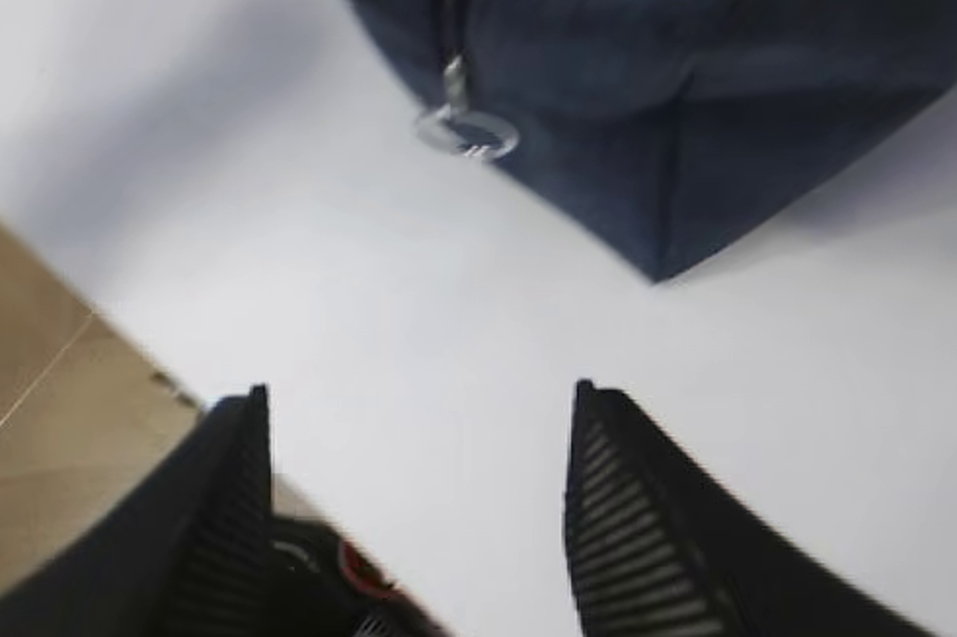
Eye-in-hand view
fingertip move to the bag @ (673, 18)	Right: 0.051 m; up: 0.038 m; forward: 0.081 m
